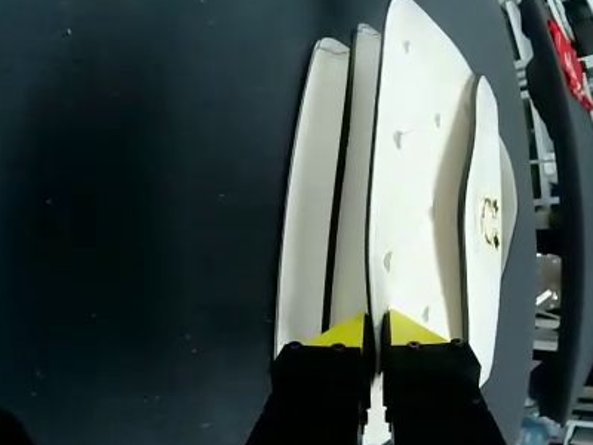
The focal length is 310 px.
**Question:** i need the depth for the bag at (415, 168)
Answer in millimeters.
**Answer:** 118 mm

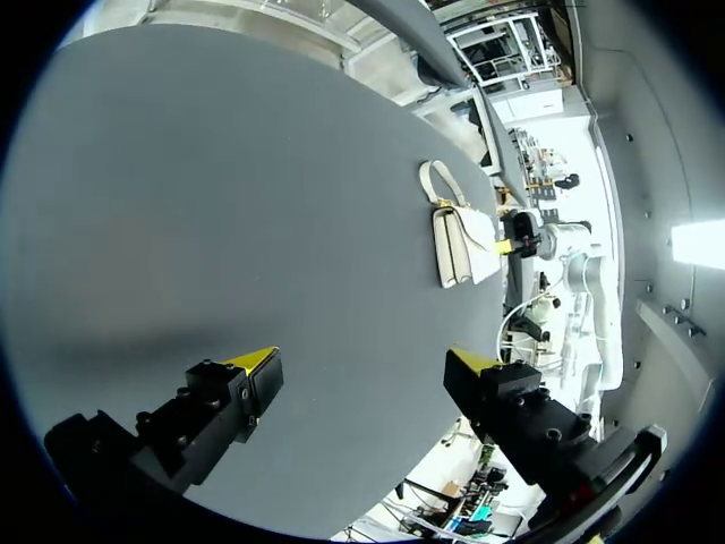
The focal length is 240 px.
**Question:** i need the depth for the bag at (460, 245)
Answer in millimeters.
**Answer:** 379 mm

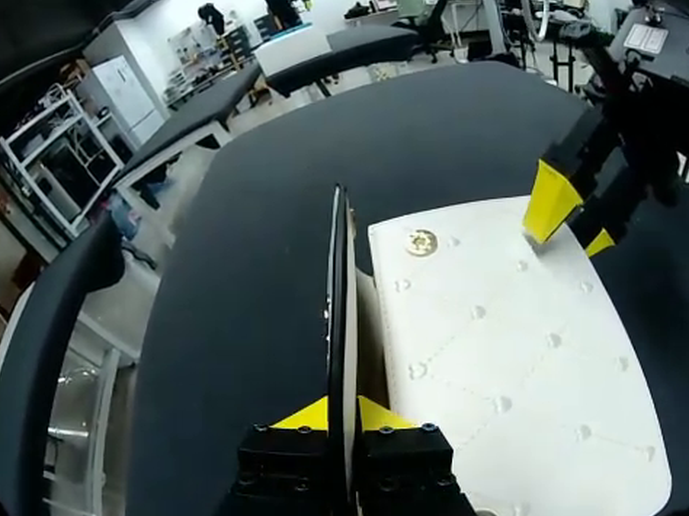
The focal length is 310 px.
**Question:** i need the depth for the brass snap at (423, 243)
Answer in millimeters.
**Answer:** 194 mm

